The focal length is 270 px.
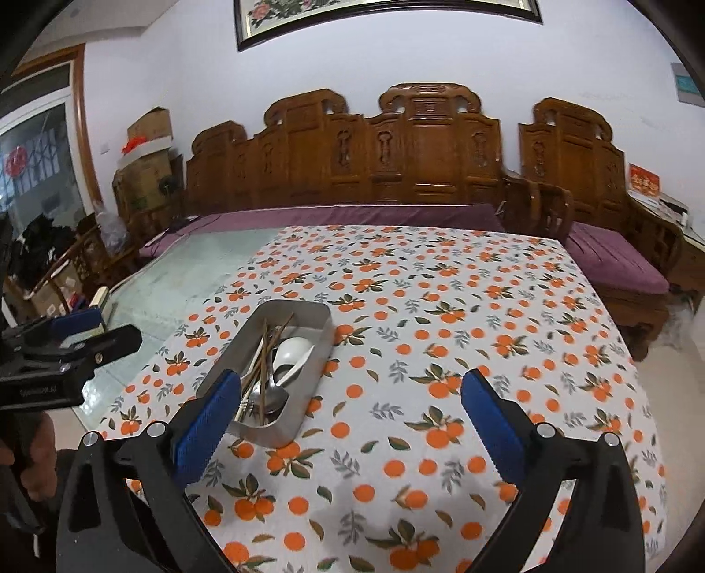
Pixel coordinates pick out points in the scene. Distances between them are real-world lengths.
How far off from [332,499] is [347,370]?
6.89 inches

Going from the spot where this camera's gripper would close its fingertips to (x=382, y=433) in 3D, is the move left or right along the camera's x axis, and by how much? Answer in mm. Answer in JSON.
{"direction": "right", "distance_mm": 34}

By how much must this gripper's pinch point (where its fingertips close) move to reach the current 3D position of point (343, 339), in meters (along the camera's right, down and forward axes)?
(-0.013, 0.027, 0.278)

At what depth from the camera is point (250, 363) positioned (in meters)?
0.38

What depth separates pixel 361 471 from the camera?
240 millimetres

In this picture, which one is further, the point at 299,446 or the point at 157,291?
the point at 157,291

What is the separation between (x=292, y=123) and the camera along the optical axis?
4.322 ft

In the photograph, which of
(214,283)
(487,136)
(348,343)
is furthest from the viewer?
(487,136)

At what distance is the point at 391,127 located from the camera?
1.18 meters

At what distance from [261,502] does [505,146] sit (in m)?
1.58

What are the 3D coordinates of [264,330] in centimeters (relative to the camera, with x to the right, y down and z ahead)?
(-13.6, 5.2, 41.1)

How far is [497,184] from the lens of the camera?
3.634ft

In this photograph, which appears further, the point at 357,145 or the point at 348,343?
the point at 357,145

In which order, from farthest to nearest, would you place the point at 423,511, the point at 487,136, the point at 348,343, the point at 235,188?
1. the point at 235,188
2. the point at 487,136
3. the point at 348,343
4. the point at 423,511

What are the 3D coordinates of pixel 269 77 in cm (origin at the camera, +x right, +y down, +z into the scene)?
(-49.8, -134.6, 119.7)

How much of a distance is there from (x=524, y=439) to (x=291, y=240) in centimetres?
75.1

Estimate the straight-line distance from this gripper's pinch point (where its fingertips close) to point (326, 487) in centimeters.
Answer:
18.7

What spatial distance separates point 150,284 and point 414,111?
1.38 metres

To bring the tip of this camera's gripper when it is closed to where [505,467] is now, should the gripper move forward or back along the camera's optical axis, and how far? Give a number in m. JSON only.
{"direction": "back", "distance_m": 0.062}

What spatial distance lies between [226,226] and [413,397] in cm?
143.0

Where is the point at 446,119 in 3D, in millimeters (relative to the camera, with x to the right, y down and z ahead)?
(473, -883, 1078)

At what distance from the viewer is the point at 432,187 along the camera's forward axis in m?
1.23

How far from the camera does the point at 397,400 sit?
30.9 cm

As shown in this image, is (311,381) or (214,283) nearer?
(311,381)

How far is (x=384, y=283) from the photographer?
0.52 m

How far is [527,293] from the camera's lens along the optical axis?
441 mm

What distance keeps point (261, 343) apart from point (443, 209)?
1.05 metres
